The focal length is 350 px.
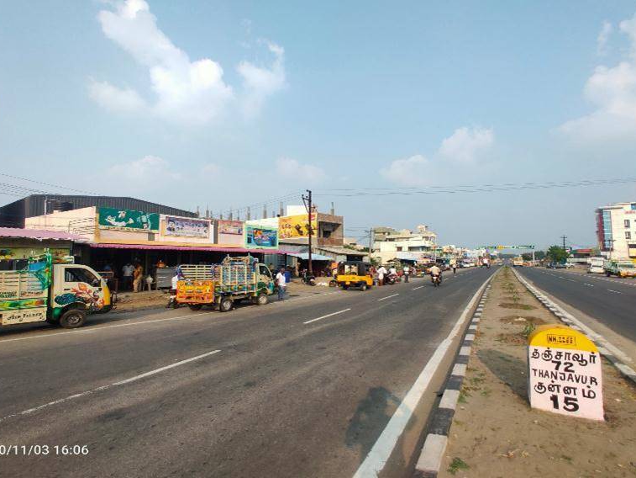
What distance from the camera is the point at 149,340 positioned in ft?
29.8

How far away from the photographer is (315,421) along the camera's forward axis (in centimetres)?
437

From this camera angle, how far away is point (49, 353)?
7.68 m

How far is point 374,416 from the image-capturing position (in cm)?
456

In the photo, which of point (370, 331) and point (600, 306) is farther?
point (600, 306)

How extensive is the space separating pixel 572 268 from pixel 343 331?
91138 millimetres

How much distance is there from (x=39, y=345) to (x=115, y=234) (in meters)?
14.8

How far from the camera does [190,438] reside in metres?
3.87

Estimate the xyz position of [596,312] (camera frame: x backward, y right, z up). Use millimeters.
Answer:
(-13993, 10917, -2890)

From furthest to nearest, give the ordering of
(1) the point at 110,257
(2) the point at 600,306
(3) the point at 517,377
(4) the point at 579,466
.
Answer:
1. (1) the point at 110,257
2. (2) the point at 600,306
3. (3) the point at 517,377
4. (4) the point at 579,466

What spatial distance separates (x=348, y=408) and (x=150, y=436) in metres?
2.45

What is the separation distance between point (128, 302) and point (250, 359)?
13.1 meters

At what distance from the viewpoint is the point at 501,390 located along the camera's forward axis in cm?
532

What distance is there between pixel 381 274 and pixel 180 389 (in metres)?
26.7

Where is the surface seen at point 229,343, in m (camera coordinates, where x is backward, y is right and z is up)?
(-8.58, -2.17, -2.57)

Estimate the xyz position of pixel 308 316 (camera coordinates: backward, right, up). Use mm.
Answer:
(-13166, -356, -2887)

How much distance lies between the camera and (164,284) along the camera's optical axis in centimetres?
2057

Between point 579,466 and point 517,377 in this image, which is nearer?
point 579,466

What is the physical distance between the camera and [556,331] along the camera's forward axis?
4553 mm

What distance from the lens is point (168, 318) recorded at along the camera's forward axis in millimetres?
13067

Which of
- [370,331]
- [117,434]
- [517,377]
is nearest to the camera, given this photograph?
[117,434]

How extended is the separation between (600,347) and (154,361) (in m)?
9.53
